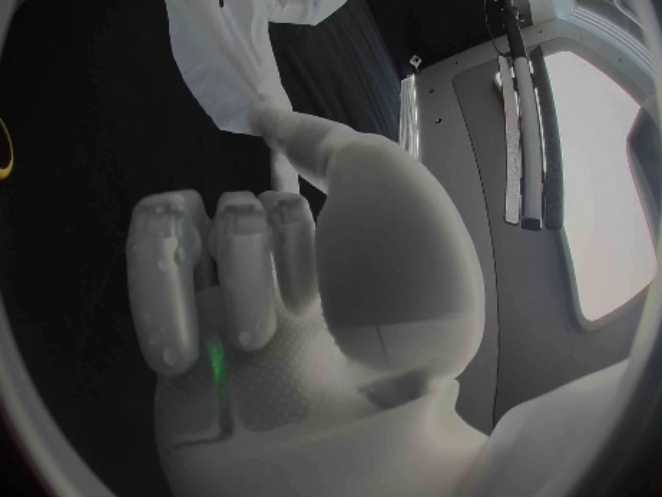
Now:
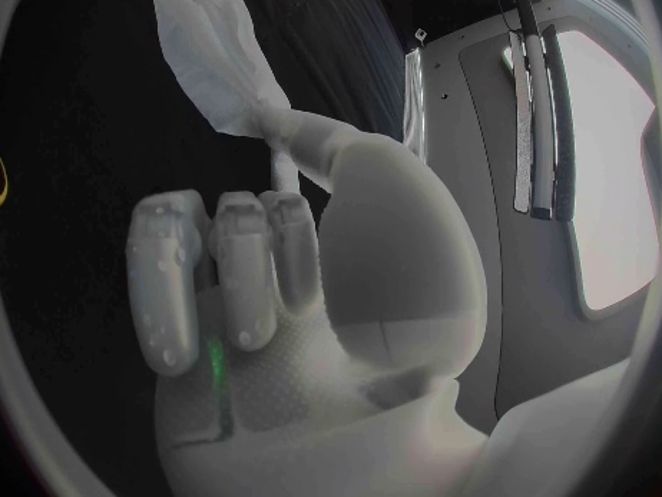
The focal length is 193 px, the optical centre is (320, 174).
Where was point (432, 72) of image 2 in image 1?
[426, 97]
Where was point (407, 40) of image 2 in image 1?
[402, 66]
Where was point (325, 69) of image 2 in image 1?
[324, 92]
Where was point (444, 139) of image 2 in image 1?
[438, 162]
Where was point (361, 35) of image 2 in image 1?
[358, 60]
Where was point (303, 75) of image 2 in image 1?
[302, 97]
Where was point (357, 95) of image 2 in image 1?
[353, 118]
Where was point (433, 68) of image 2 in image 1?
[427, 93]
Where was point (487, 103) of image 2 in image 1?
[480, 127]
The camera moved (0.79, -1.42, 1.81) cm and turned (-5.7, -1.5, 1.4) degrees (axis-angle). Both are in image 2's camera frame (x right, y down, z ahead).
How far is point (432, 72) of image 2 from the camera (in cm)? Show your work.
Match in image 1: (426, 97)
Lens distortion: too large to triangulate
Depth by eye ≈ 203.7 cm
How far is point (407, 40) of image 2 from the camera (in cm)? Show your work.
Match in image 1: (402, 66)
Lens distortion: too large to triangulate
Depth by eye ≈ 242.6 cm
